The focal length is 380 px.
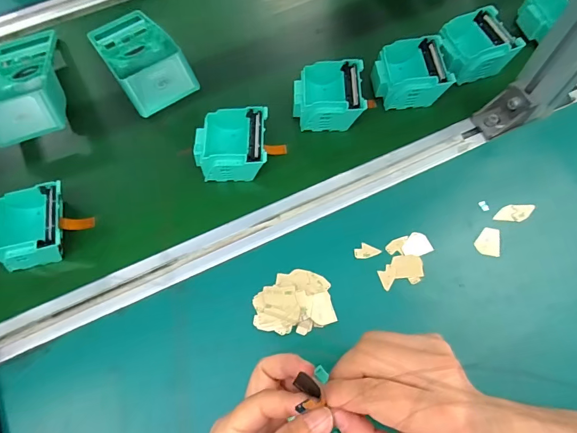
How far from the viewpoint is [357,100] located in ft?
1.38

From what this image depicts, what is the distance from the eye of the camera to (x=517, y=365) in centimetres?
33.7

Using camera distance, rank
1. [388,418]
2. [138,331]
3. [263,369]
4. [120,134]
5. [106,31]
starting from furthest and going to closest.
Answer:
[106,31], [120,134], [138,331], [263,369], [388,418]

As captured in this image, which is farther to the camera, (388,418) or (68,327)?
(68,327)

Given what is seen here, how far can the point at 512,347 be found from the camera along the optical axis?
0.34m

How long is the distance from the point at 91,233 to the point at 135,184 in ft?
0.23

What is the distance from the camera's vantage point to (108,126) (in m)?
0.46

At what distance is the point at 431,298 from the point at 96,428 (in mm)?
320

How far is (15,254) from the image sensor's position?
1.195ft

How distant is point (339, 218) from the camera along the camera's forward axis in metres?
0.39

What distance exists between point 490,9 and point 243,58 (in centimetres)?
31.7

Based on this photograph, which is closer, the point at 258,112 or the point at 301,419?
the point at 301,419

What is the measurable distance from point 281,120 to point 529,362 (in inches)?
13.85

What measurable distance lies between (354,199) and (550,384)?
0.785ft

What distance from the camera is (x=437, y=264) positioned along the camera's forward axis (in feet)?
1.22

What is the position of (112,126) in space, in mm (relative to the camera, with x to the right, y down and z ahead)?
(-215, -110, 459)

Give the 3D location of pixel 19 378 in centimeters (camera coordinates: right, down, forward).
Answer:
(-24.2, 14.5, 33.8)

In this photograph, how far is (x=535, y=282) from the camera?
367 millimetres

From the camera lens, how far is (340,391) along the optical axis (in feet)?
0.67

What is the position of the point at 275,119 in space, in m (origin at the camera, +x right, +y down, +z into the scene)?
(-0.015, -0.116, 0.450)

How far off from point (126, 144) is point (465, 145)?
39.5cm

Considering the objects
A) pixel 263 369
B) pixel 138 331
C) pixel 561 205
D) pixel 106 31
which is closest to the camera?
pixel 263 369

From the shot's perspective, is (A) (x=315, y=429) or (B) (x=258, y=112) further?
(B) (x=258, y=112)
